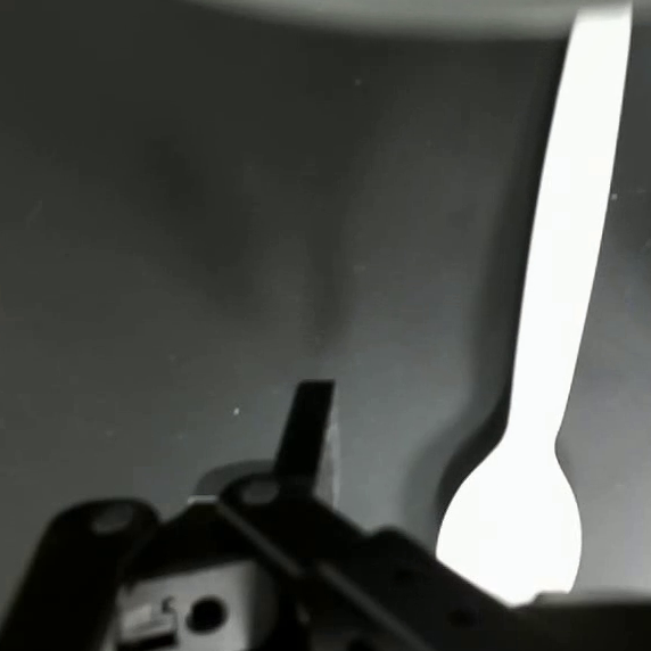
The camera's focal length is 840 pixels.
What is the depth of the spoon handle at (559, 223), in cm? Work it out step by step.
Physical size ≈ 1.4 cm
Endpoints: (534, 219), (602, 230)
Apparent size = sqrt((602 - 534)^2 + (230 - 219)^2) = 69 px
Depth = focal length * physical size / apparent size = 840 * 1.4 / 69 = 17.0 cm
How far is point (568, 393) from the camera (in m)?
0.18
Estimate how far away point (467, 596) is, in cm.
8.8
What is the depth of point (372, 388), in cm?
17.9
